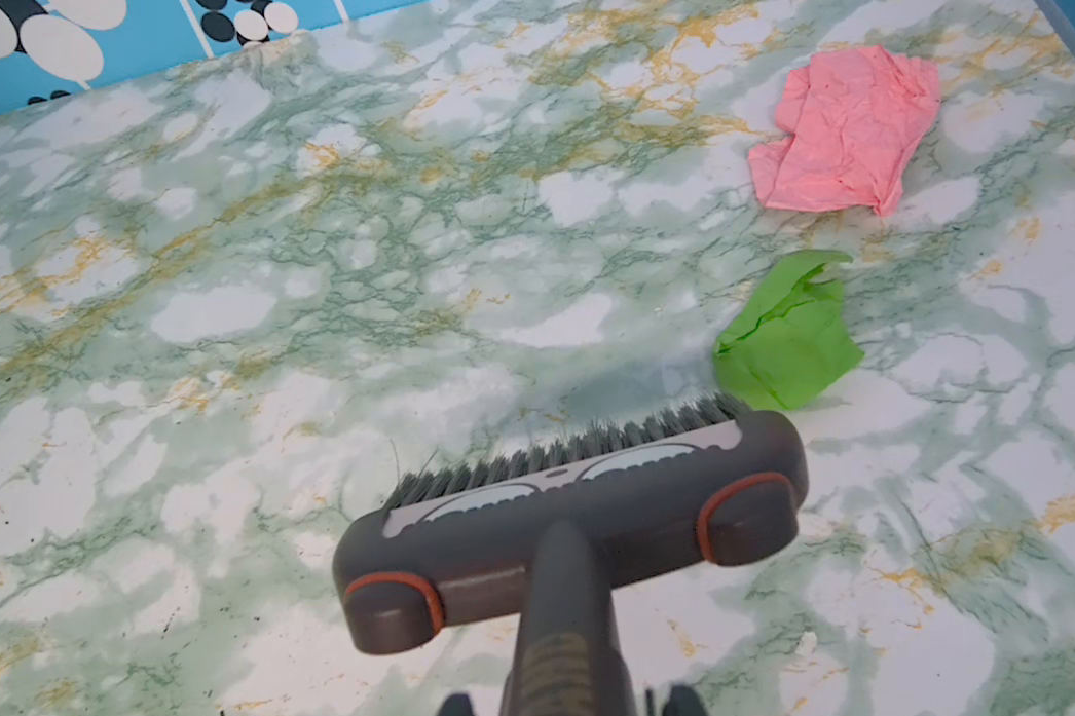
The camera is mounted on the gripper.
Would a line sliding down from the top of the photo reach the pink scrap located at (862,103) before the green paper scrap located at (786,346)? Answer: Yes
For someone facing the lens head-on, which arm, left or right, could reach the green paper scrap located at (786,346) without crossing their body? Answer: Left
